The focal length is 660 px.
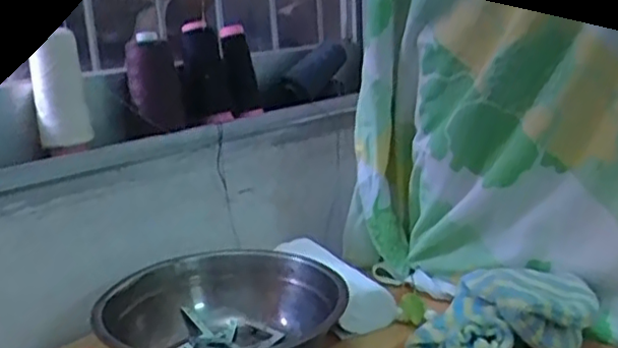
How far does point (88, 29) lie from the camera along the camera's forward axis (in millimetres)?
958

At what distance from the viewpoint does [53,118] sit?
0.647m

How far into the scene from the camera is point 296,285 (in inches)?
25.31

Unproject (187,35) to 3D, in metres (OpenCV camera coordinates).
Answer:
(-0.144, -0.164, 0.779)

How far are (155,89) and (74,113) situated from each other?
0.346 ft

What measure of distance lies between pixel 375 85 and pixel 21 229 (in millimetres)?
379

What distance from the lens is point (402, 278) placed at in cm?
73.3

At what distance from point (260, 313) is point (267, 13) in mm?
675

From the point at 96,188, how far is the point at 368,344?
1.050 feet

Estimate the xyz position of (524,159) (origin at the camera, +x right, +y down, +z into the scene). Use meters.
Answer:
(0.198, -0.014, 0.603)

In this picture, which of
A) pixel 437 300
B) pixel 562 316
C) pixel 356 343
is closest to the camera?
pixel 562 316

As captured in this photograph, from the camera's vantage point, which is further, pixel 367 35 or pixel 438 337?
pixel 367 35

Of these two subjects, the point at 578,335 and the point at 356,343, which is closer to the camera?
the point at 578,335

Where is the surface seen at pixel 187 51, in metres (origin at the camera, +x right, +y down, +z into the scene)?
(-0.143, -0.144, 0.774)

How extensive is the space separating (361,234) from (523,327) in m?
0.235

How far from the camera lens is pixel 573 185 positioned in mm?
597

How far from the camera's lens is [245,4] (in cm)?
116.7

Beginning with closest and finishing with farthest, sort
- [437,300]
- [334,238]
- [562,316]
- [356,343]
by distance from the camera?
[562,316]
[356,343]
[437,300]
[334,238]

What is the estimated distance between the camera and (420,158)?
2.247 feet

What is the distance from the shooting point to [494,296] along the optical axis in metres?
0.586

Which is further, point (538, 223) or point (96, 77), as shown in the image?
point (96, 77)

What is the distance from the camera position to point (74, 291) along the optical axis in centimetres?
66.0

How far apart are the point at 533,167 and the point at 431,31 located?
16.4 centimetres
